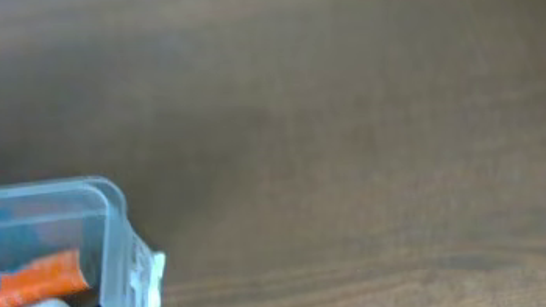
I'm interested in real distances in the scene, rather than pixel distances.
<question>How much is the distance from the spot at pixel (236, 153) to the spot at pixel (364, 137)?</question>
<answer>about 10.1 centimetres</answer>
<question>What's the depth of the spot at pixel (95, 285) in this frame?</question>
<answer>about 36.0 centimetres</answer>
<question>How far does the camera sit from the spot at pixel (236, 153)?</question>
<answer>about 40.7 centimetres</answer>
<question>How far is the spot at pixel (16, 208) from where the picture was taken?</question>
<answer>about 30.9 centimetres</answer>
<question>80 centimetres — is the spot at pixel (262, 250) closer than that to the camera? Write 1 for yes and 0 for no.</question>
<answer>1</answer>
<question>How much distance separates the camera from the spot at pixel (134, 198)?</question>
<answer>about 40.1 centimetres</answer>
